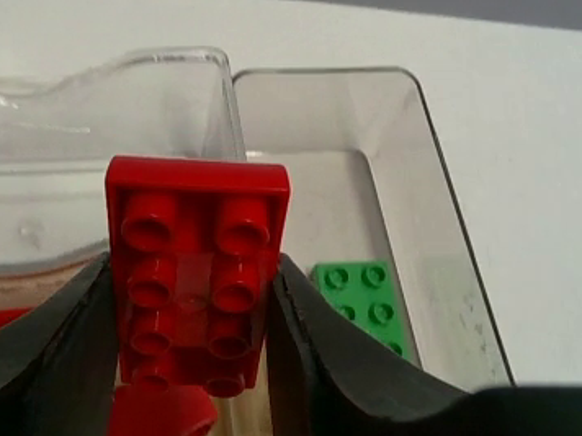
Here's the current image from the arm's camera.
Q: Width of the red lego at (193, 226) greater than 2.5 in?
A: No.
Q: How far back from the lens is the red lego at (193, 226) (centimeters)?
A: 12.2 cm from the camera.
